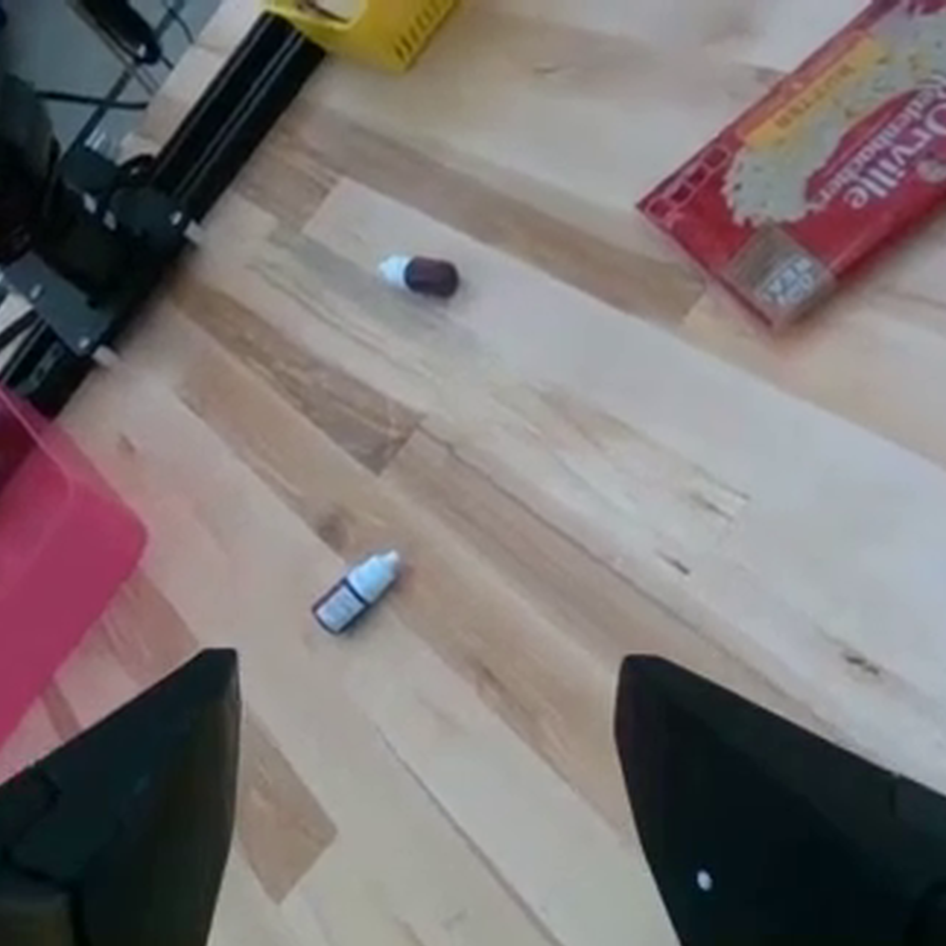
- Distance between end-effector fingertips and the bottle at column 372, row 579, in millimeters?
- 338 mm
- To aim straight at the red food packet at column 941, row 77, how far up or down in the end effector's frame should the gripper travel, in millimeters?
- 93 mm up
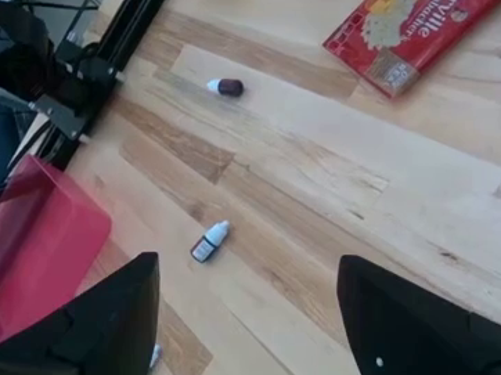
- Distance between end-effector fingertips and the bottle at column 212, row 240, in millimeters?
- 338 mm
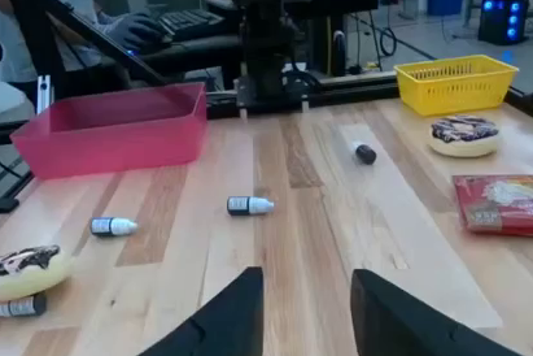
- Distance between end-effector fingertips and the red food packet at column 532, row 205, in millimeters?
- 361 mm
